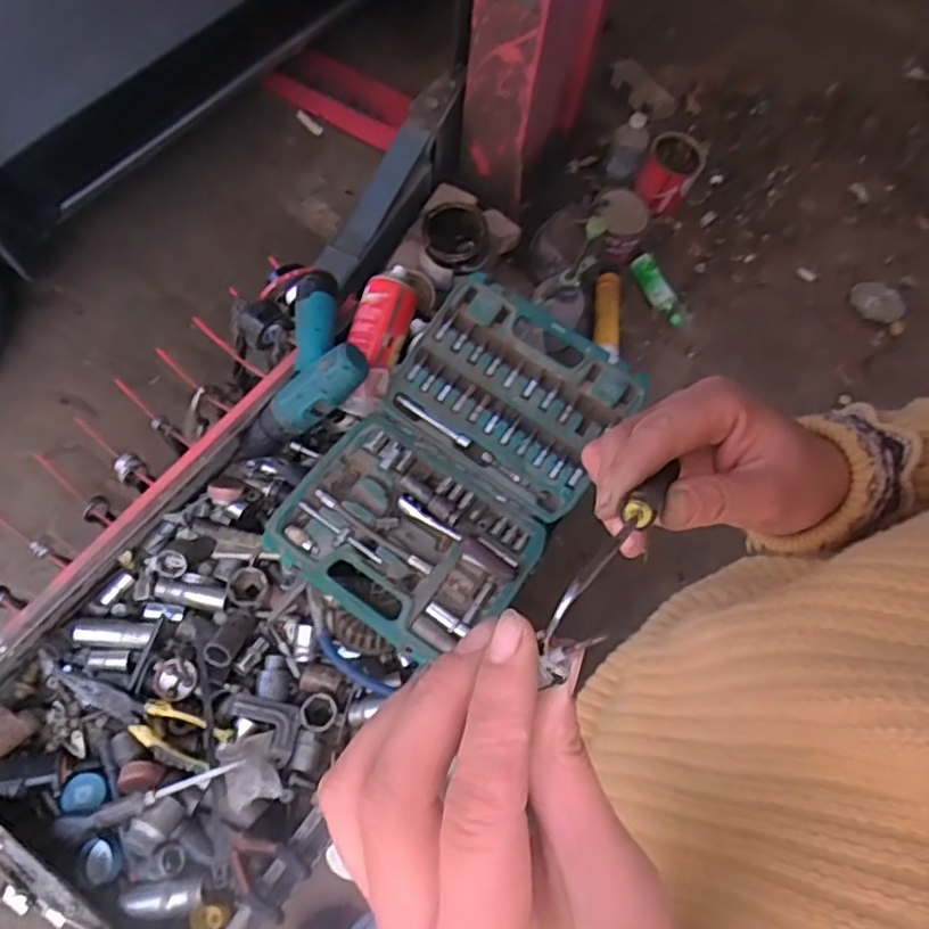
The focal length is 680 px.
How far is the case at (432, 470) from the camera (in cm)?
73.6
